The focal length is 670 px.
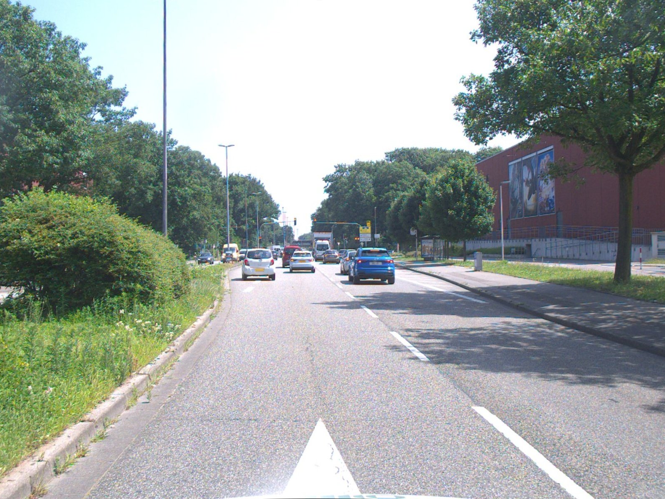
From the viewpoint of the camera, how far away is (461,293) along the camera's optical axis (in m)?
23.6

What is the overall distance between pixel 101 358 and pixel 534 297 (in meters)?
15.3

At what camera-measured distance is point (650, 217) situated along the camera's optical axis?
4847 cm

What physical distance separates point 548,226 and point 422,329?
58.7m

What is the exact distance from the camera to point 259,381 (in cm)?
768

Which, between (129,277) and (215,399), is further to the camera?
(129,277)

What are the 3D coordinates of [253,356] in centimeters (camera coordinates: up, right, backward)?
(-144, -111, -944)

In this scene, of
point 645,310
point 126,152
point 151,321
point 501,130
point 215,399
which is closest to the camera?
point 215,399

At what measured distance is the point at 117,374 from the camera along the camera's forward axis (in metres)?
6.74

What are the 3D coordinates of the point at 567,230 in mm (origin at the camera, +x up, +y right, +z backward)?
(1645, 21943, -63254)

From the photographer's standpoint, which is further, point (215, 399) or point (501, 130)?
point (501, 130)

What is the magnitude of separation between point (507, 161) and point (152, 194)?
138ft

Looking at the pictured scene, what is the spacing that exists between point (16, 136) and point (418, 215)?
140 feet

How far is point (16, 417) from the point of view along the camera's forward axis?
4.50m

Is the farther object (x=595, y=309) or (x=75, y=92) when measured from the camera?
(x=75, y=92)

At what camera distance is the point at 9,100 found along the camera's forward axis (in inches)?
1427

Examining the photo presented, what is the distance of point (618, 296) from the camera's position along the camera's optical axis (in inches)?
730

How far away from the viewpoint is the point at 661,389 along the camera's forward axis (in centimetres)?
764

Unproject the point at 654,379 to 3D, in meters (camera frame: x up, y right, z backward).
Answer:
(-1.49, 3.85, -8.14)

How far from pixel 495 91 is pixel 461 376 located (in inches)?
628

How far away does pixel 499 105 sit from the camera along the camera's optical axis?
73.6ft

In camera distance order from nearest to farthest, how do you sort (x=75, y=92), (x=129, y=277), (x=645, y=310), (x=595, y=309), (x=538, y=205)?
(x=129, y=277), (x=645, y=310), (x=595, y=309), (x=75, y=92), (x=538, y=205)

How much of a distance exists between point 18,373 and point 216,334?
6536 millimetres
